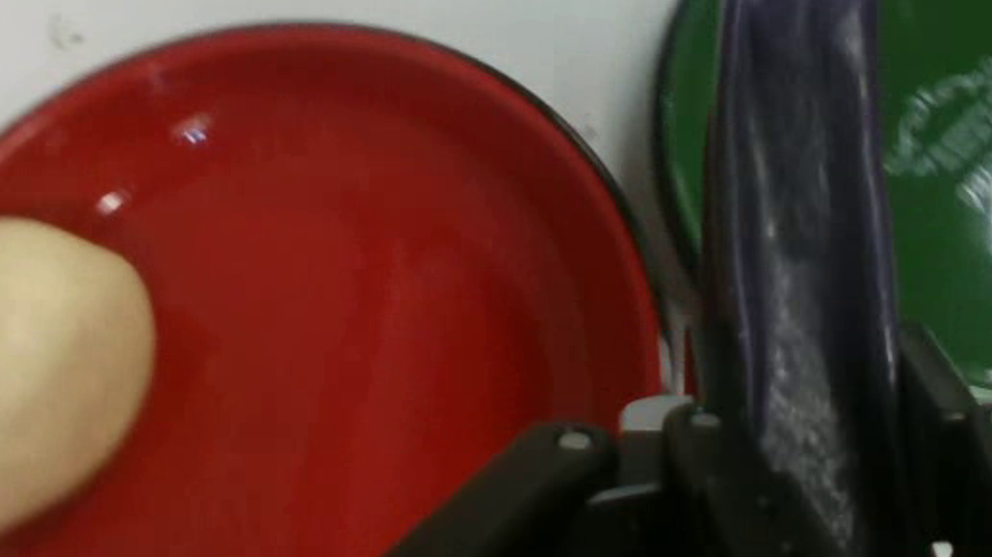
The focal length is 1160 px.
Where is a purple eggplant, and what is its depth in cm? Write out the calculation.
Pixel: (796, 348)
Opposite edges: (711, 144), (880, 136)
Size in pixels = √((880 − 711)² + (144 − 136)²) = 169 px
Physical size ≈ 2.5 cm
Distance = focal length × physical size ÷ size in pixels = 1160 × 2.5 ÷ 169 = 17.2 cm
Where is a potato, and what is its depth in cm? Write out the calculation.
Pixel: (74, 302)
Opposite edges: (76, 239), (76, 488)
Size in pixels = 488 − 239 = 249 px
Physical size ≈ 6.9 cm
Distance = focal length × physical size ÷ size in pixels = 1160 × 6.9 ÷ 249 = 32.1 cm
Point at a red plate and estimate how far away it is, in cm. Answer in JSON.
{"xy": [391, 267], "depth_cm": 36.7}
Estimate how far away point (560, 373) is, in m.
0.348
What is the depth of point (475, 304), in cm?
36.0
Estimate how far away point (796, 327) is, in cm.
16.6
